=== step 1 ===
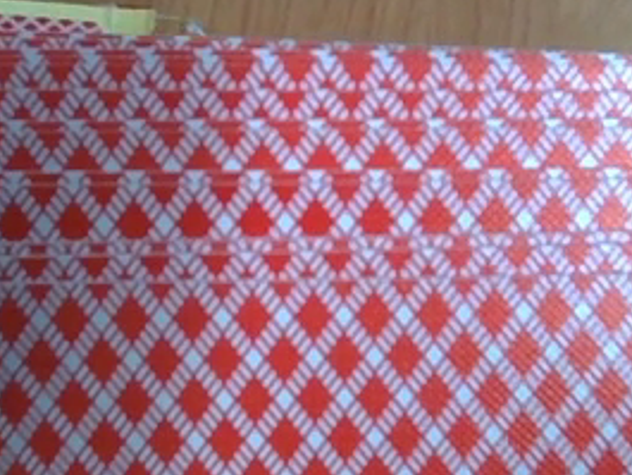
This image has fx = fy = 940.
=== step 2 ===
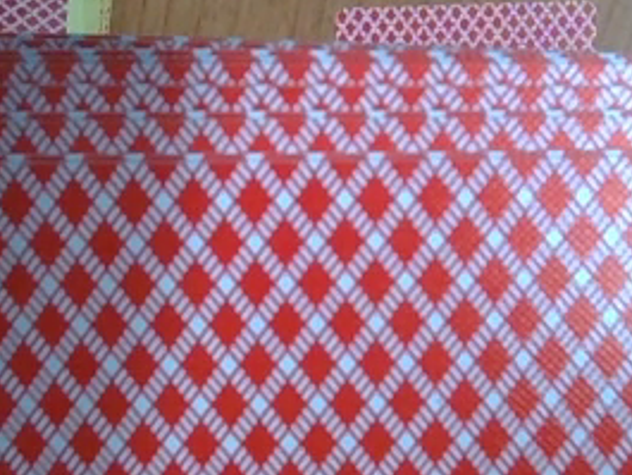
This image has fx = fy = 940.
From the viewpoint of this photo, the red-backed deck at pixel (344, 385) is 6.3 cm away.
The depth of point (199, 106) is 6.1 cm.
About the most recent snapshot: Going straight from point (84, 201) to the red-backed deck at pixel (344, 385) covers 2.1 cm.
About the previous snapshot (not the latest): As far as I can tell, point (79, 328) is 6.2 cm from the camera.
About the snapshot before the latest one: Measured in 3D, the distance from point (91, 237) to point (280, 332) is 1.4 cm.
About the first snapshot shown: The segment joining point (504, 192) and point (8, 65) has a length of 3.4 cm.
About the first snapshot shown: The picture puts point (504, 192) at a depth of 6.2 cm.
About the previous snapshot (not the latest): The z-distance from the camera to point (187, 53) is 6.1 cm.
